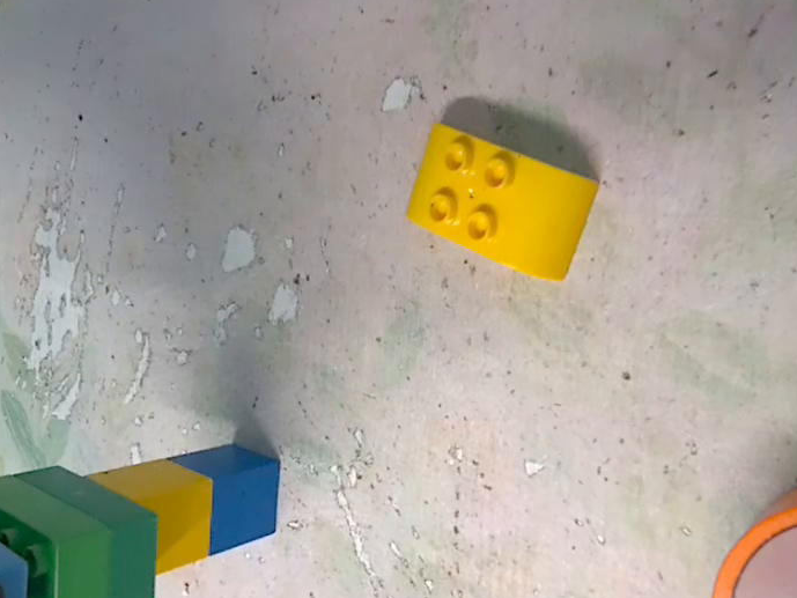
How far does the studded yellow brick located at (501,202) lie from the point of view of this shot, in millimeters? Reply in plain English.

The distance from the camera to the studded yellow brick located at (501,202) is 246 millimeters.

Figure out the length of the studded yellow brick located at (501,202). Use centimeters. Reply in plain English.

A ruler laid along the studded yellow brick located at (501,202) would read about 5.6 centimeters.

